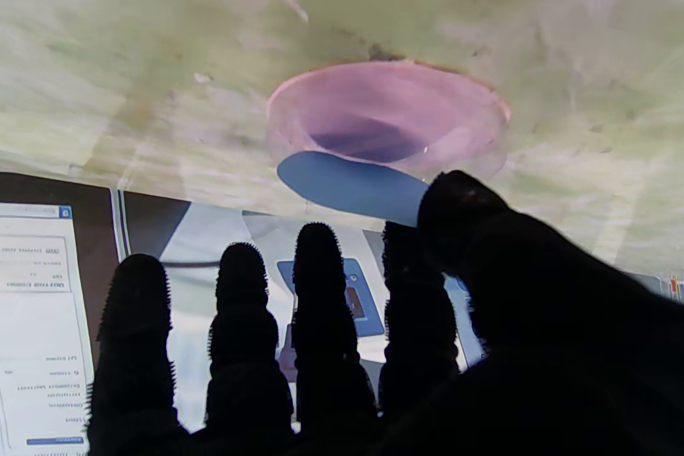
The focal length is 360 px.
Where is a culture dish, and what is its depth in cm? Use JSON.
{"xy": [389, 114], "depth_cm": 12.7}
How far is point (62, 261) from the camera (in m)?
0.363
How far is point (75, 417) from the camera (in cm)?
34.4
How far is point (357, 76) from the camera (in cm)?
10.7
